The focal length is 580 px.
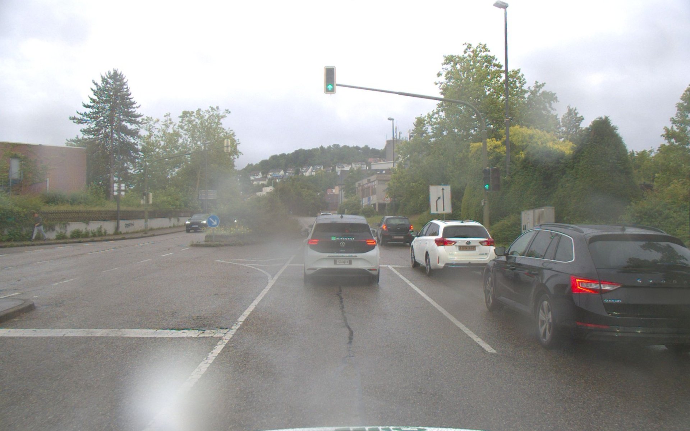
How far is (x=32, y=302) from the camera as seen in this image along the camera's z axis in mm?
9622

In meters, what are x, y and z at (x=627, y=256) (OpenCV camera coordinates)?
(2.91, 0.45, 6.10)

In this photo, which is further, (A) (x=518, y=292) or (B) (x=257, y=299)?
(B) (x=257, y=299)

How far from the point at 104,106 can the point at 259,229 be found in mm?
51934

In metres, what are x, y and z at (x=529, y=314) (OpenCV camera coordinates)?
(2.44, 1.34, 7.94)

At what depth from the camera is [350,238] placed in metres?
12.8

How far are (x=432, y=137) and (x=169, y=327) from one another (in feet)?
145

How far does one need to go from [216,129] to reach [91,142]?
15895 mm

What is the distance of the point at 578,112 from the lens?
2777 inches

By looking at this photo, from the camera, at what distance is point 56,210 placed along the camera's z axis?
37.8m

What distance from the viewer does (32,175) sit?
6802 cm

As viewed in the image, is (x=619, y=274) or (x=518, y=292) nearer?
(x=619, y=274)

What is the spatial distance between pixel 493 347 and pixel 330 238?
5960 mm

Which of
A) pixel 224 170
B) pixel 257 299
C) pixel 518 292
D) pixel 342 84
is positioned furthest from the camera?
pixel 224 170

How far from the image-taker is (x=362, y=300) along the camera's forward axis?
10794 mm

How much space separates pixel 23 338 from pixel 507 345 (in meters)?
6.12

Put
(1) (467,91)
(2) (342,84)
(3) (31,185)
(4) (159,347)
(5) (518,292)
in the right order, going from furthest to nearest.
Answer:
(3) (31,185), (1) (467,91), (2) (342,84), (5) (518,292), (4) (159,347)

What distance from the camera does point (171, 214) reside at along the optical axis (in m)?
57.5

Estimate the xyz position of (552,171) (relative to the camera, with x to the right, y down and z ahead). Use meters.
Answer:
(7.51, -1.42, 21.56)

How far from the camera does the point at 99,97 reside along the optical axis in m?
71.9

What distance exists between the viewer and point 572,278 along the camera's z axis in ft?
20.9

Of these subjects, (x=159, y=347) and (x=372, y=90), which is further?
(x=372, y=90)

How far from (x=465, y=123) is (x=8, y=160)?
173 ft
